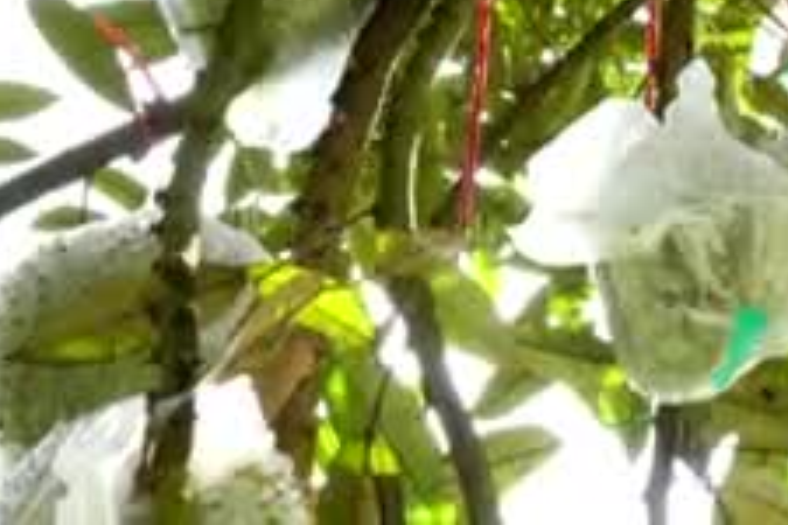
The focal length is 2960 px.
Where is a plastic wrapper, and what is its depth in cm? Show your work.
Position in the image: (681, 239)
Edges: (572, 124), (786, 351)
Span in pixels = √((786 - 572)² + (351 - 124)²) = 312 px
True span ≈ 23.2 cm
Distance = focal length · true span / span in pixels = 2960 · 23.2 / 312 = 220.1 cm
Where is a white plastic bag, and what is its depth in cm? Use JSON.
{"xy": [40, 320], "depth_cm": 207.2}
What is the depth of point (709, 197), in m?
2.192
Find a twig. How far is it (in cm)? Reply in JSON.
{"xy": [187, 218], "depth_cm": 196.7}
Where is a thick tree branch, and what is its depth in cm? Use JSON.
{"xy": [355, 134], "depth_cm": 218.2}
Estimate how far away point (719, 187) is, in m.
2.200
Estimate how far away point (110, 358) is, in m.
2.043
